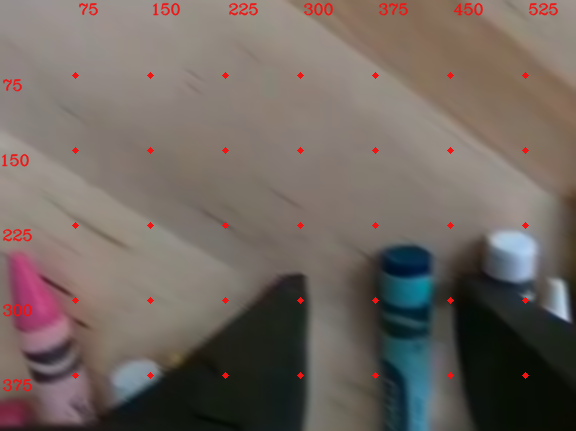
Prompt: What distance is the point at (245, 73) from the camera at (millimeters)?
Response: 100

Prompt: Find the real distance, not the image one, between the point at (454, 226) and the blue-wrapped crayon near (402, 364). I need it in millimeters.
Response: 27

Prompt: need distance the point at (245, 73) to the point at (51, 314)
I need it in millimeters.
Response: 53

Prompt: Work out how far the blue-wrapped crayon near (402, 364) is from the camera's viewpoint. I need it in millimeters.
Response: 110

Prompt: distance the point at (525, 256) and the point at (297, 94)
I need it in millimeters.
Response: 48

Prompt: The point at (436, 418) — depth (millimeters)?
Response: 121

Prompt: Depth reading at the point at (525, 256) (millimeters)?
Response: 104

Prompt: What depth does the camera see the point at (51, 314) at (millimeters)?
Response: 108

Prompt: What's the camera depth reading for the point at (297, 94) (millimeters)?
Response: 101

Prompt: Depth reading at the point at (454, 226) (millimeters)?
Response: 108

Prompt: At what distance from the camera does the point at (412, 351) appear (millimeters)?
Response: 109

